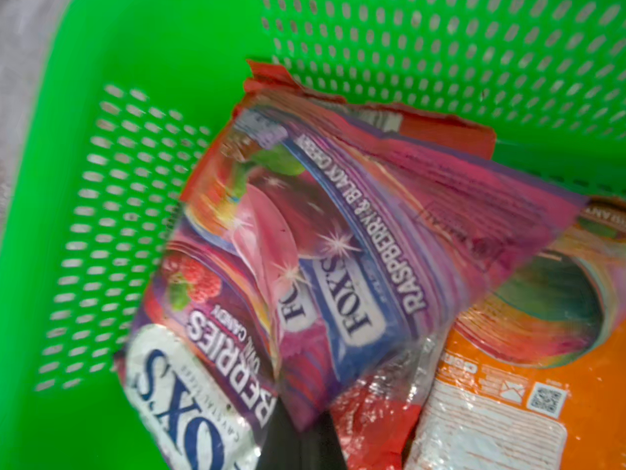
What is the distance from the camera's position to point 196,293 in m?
0.133

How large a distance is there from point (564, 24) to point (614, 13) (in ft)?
0.042

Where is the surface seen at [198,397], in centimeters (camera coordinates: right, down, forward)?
(-4.5, 5.8, 13.1)

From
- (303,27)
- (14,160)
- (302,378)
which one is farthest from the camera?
(14,160)

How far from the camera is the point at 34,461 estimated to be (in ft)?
0.454

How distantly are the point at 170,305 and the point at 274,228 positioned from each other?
0.056 metres

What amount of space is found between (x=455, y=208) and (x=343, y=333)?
0.057m

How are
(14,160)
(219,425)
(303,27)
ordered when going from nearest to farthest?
(219,425), (303,27), (14,160)

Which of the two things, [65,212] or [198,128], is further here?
[198,128]

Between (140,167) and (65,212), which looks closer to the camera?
(65,212)

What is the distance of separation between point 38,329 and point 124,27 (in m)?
0.119

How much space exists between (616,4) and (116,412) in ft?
0.837

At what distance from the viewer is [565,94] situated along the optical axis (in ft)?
0.470

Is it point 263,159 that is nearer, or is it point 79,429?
point 263,159

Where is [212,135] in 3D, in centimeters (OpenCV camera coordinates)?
(-5.7, -5.3, 18.6)

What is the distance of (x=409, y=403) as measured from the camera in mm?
142

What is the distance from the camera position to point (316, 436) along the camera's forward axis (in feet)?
0.250

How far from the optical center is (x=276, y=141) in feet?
0.436

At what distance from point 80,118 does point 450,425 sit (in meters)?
0.188

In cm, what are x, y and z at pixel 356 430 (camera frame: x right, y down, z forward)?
(1.8, 7.7, 14.7)

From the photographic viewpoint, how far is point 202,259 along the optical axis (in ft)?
0.435

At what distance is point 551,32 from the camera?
0.120 meters

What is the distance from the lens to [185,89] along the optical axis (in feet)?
0.525
